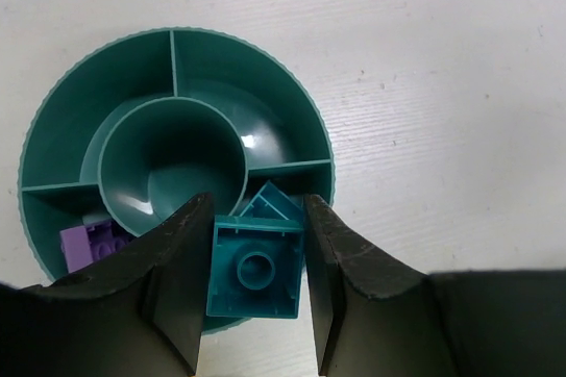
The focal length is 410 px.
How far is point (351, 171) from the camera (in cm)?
29.8
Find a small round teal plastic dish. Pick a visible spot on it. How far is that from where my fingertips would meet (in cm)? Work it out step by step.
Where the fingertips would meet: at (256, 203), depth ≈ 14.9 cm
Small round teal plastic dish: at (169, 116), depth ≈ 19.1 cm
Ahead = object depth − fingertip depth = 19.1 − 14.9 = 4.2 cm
Right of the fingertips ≈ -4.3 cm
Down from the fingertips ≈ -3.6 cm
Distance = √(ahead² + right² + down²) = √(4.2² + (-4.3)² + (-3.6)²) = 7.0 cm
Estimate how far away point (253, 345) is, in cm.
27.3
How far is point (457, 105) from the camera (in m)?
0.314
